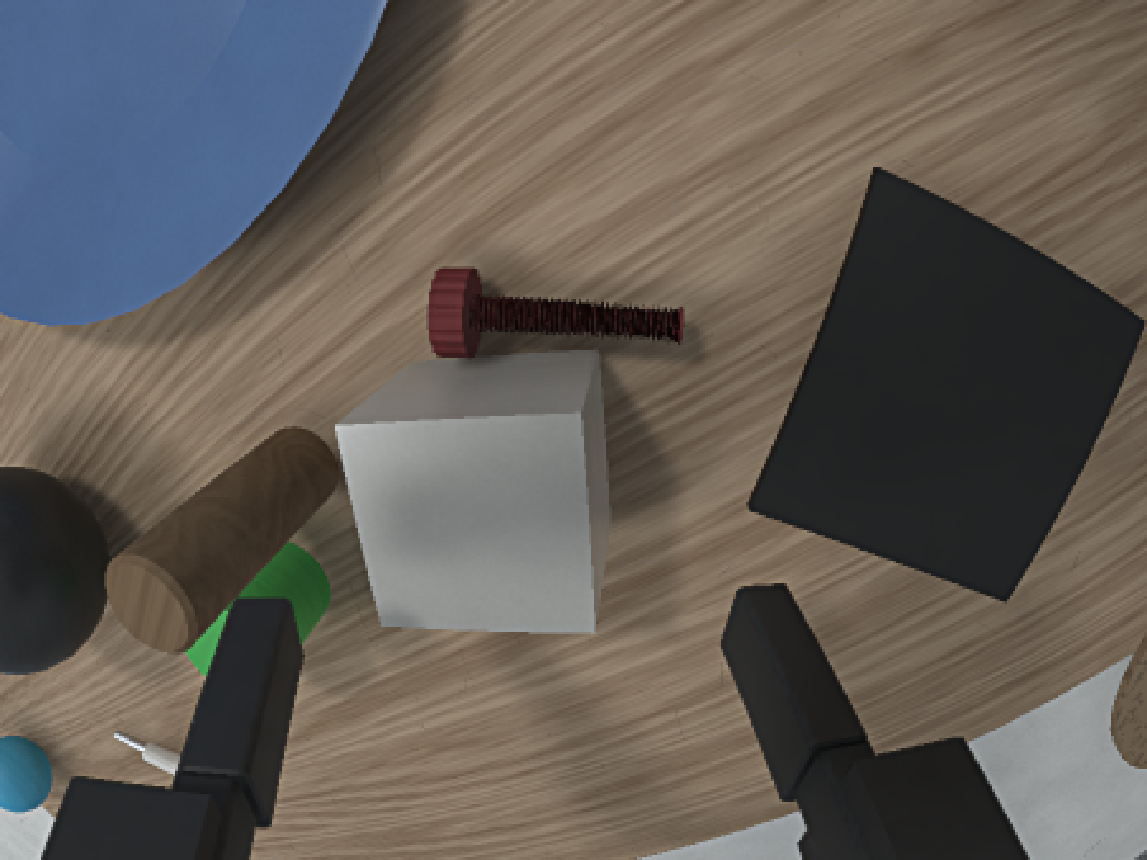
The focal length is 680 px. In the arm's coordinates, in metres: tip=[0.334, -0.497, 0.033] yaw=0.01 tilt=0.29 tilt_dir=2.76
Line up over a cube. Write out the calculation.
Cube: pixel (483, 493)
Spot straight below the gripper: (533, 579)
Error right in the image ≈ -0.010 m
Error up in the image ≈ 0.017 m
Image right, in the arm's axes = (cos(yaw), sin(yaw)) = (cos(0.01), sin(0.01)) = (1.000, 0.010)
Image up, in the arm's axes = (-sin(yaw), cos(yaw)) = (-0.010, 1.000)
Move = error right × image right + error up × image up = -0.010 × (1.000, 0.010) + 0.017 × (-0.010, 1.000) = (-0.010, 0.017) m
New position = tip + move = (0.334, -0.497) + (-0.010, 0.017) = (0.324, -0.480) m
Length of the move = √((-0.010)² + 0.017²) = 0.01972 m
Already lined up (within 0.02 m)? 0.01972 < 0.02, so yes
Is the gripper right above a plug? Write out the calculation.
Plug: pixel (153, 752)
Spot straight below the gripper: (533, 579)
Error right in the image ≈ -0.161 m
Error up in the image ≈ -0.140 m
Image right, in the arm's axes = (cos(yaw), sin(yaw)) = (cos(0.01), sin(0.01)) = (1.000, 0.010)
Image up, in the arm's axes = (-sin(yaw), cos(yaw)) = (-0.010, 1.000)
Move = error right × image right + error up × image up = -0.161 × (1.000, 0.010) + (-0.140) × (-0.010, 1.000) = (-0.160, -0.142) m
New position = tip + move = (0.334, -0.497) + (-0.160, -0.142) = (0.174, -0.639) m
Length of the move = √((-0.160)² + (-0.142)²) = 0.214 m
Lined up (within 0.02 m)? 0.214 ≥ 0.02, so no
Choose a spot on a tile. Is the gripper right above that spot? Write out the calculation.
Tile: pixel (945, 394)
Spot straight below the gripper: (533, 579)
Error right in the image ≈ 0.086 m
Error up in the image ≈ 0.033 m
Image right, in the arm's axes = (cos(yaw), sin(yaw)) = (cos(0.01), sin(0.01)) = (1.000, 0.010)
Image up, in the arm's axes = (-sin(yaw), cos(yaw)) = (-0.010, 1.000)
Move = error right × image right + error up × image up = 0.086 × (1.000, 0.010) + 0.033 × (-0.010, 1.000) = (0.086, 0.034) m
New position = tip + move = (0.334, -0.497) + (0.086, 0.034) = (0.420, -0.463) m
Length of the move = √(0.086² + 0.034²) = 0.092 m
Lined up (within 0.02 m)? 0.092 ≥ 0.02, so no
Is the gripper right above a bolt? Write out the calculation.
Bolt: pixel (475, 313)
Spot straight below the gripper: (533, 579)
Error right in the image ≈ -0.019 m
Error up in the image ≈ 0.042 m
Image right, in the arm's axes = (cos(yaw), sin(yaw)) = (cos(0.01), sin(0.01)) = (1.000, 0.010)
Image up, in the arm's axes = (-sin(yaw), cos(yaw)) = (-0.010, 1.000)
Move = error right × image right + error up × image up = -0.019 × (1.000, 0.010) + 0.042 × (-0.010, 1.000) = (-0.019, 0.042) m
New position = tip + move = (0.334, -0.497) + (-0.019, 0.042) = (0.315, -0.455) m
Length of the move = √((-0.019)² + 0.042²) = 0.046 m
Lined up (within 0.02 m)? 0.046 ≥ 0.02, so no
